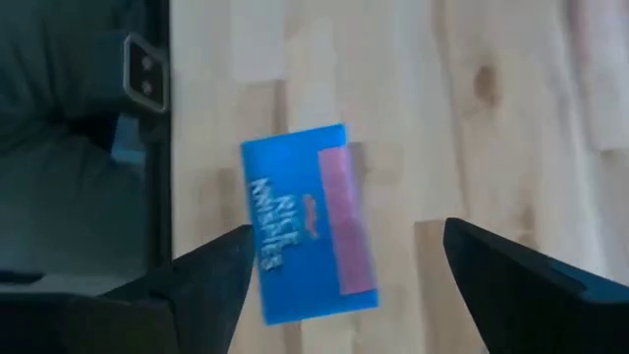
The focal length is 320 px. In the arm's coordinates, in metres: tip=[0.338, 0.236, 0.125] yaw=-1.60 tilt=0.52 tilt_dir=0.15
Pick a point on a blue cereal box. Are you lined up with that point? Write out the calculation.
Blue cereal box: at (310, 221)
Where the gripper would land: (350, 231)
Offset right in the picture ≈ -0.015 m
Offset up in the picture ≈ 0.003 m
Picture right, in the arm's axes = (cos(yaw), sin(yaw)) = (cos(-1.60), sin(-1.60)) = (-0.029, -1.000)
Picture up, in the arm's axes = (-sin(yaw), cos(yaw)) = (1.000, -0.029)
Move = offset right × picture right + offset up × picture up = -0.015 × (-0.029, -1.000) + 0.003 × (1.000, -0.029) = (0.003, 0.015) m
Goal = tip + move = (0.338, 0.236) + (0.003, 0.015) = (0.341, 0.251) m
Length of the move = √(0.003² + 0.015²) = 0.015 m
Lined up (within 0.02 m)? 0.015 < 0.02, so yes
